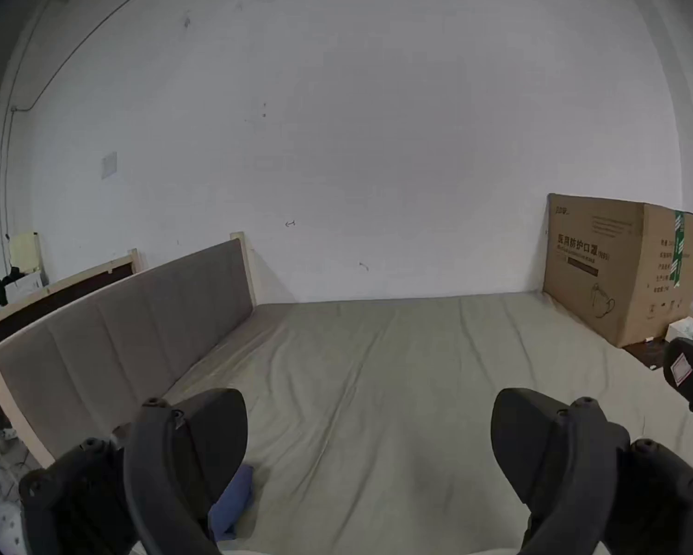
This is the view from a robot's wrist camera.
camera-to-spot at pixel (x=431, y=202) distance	1.08 meters
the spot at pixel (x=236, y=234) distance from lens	1.24 meters
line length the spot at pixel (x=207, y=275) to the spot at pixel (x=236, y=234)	0.35 meters
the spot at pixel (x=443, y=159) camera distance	1.01 meters
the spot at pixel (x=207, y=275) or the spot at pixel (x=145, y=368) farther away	The spot at pixel (x=207, y=275)
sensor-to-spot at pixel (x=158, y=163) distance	1.21 meters
